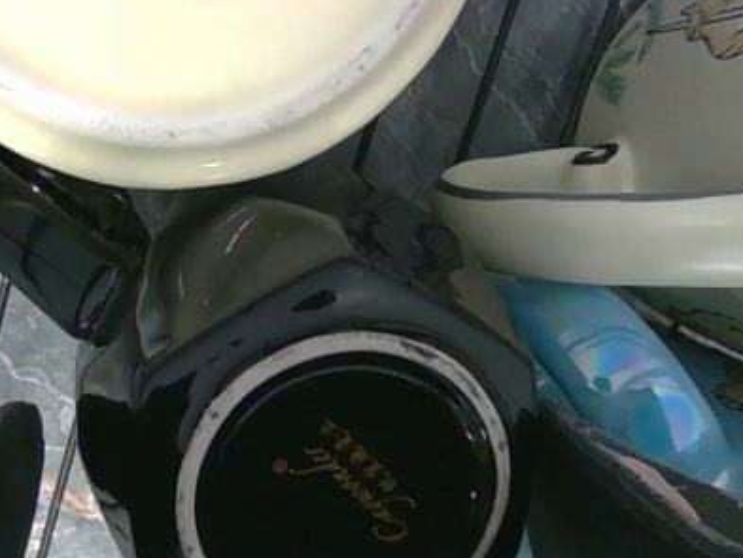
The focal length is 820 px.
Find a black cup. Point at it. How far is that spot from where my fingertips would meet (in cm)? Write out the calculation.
Where the fingertips would meet: at (274, 422), depth ~ 14.9 cm
Black cup: at (309, 407), depth ~ 11.1 cm
Ahead = object depth - fingertip depth = 11.1 - 14.9 = -3.8 cm
Right of the fingertips ~ 0.5 cm
Down from the fingertips ~ -0.7 cm
Straight-line distance = sqrt(ahead**2 + right**2 + down**2) = sqrt((-3.8)**2 + 0.5**2 + (-0.7)**2) = 3.9 cm
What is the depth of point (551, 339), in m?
0.148
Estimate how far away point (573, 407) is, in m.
0.147
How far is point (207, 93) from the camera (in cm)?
12.1
